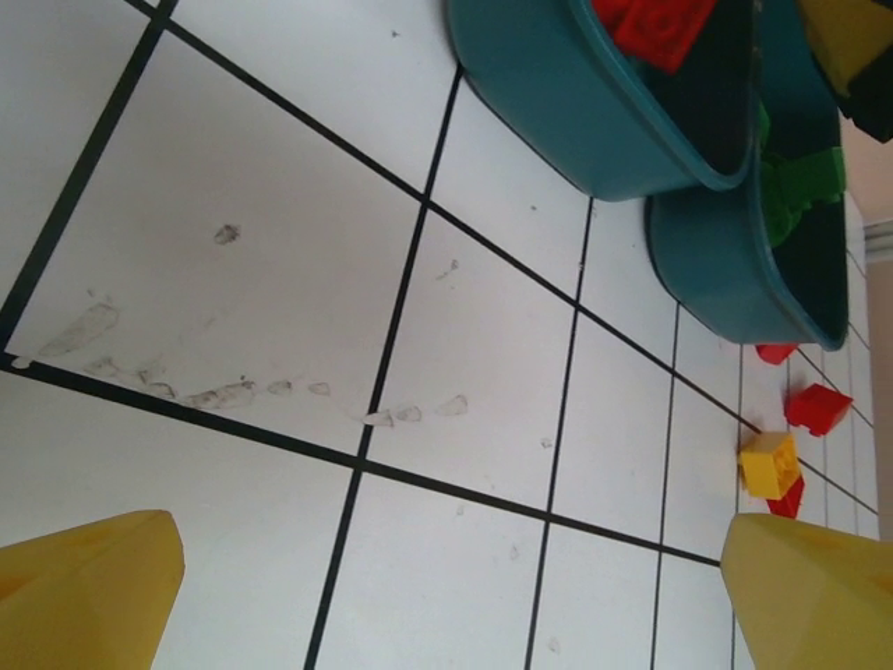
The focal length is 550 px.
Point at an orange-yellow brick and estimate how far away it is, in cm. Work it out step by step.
Position in the image: (768, 459)
Endpoints: (762, 433), (776, 499)
Apparent size = sqrt((776 - 762)^2 + (499 - 433)^2) = 67 px
Real size: about 4.7 cm
Distance = focal length * real size / apparent size = 550 * 4.7 / 67 = 38.6 cm
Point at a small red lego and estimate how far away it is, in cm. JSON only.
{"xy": [816, 408], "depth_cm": 44.4}
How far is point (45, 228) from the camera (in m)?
0.13
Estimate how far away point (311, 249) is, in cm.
17.5
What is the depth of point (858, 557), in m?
0.07
